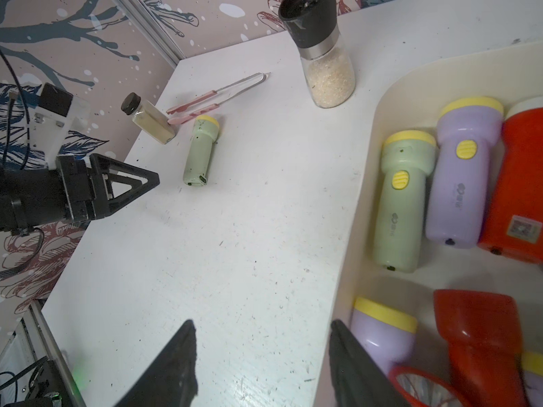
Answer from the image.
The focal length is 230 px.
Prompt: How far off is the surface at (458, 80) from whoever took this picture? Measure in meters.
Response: Depth: 0.207 m.

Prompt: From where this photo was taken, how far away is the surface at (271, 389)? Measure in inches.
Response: Around 9.2 in.

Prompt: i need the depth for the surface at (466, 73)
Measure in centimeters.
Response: 20.0 cm from the camera.

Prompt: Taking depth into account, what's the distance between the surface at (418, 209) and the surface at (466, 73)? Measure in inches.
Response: Close to 4.5 in.

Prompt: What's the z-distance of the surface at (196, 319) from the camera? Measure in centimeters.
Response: 30.7 cm from the camera.

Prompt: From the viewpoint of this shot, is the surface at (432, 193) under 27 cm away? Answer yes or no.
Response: yes

